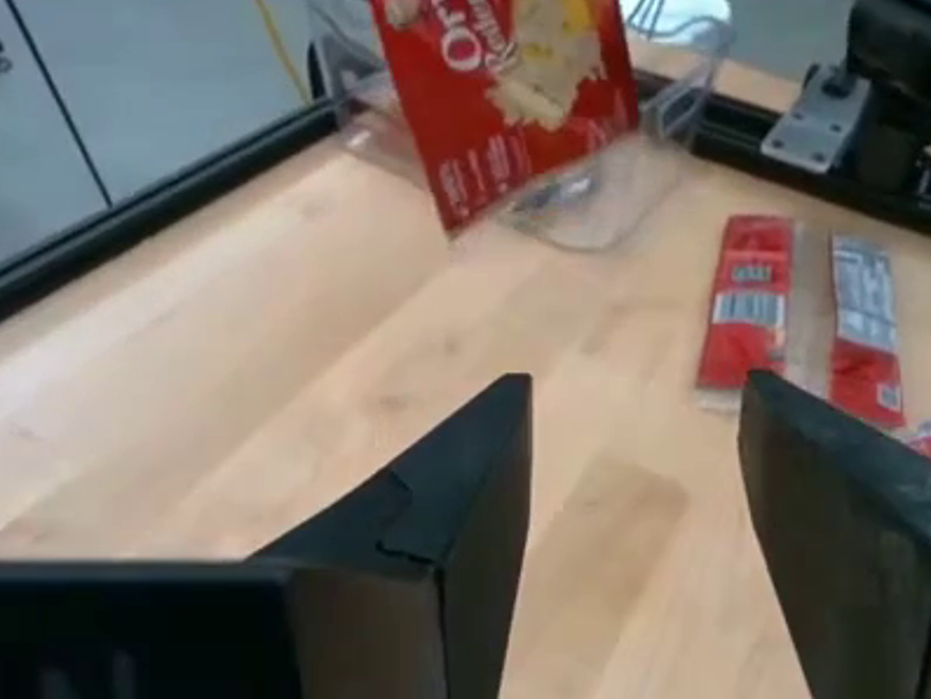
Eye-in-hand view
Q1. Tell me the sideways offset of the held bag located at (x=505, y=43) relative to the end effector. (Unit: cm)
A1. Left 3.3 centimetres.

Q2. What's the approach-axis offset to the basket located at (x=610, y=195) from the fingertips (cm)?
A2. 39.9 centimetres.

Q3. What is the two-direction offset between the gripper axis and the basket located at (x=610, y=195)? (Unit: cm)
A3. Right 1.6 centimetres and down 6.2 centimetres.

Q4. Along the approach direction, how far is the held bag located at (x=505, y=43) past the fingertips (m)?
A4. 0.182 metres.

